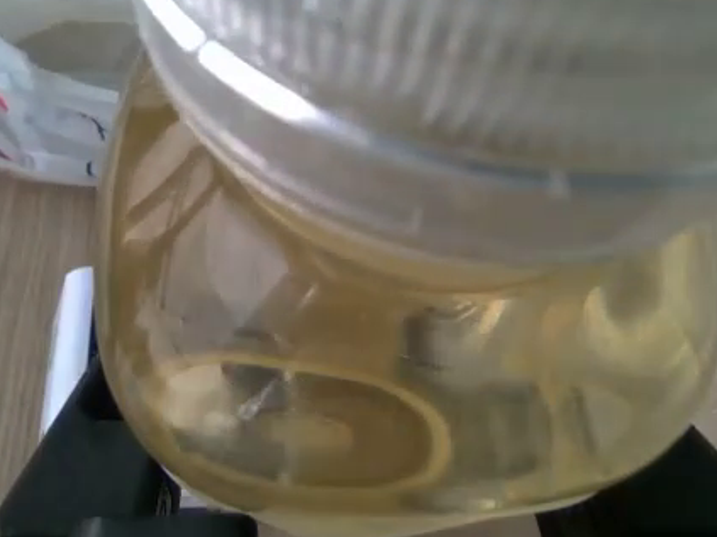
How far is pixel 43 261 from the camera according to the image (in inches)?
10.22

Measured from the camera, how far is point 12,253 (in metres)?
0.254

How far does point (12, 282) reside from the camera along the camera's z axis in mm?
246

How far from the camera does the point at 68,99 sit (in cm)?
23.4

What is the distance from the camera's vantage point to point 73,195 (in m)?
0.286

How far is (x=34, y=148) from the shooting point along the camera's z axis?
250 mm

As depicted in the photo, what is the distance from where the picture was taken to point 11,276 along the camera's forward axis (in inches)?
9.74

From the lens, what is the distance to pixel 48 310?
24.8 cm

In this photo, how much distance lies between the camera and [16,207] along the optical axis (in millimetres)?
267
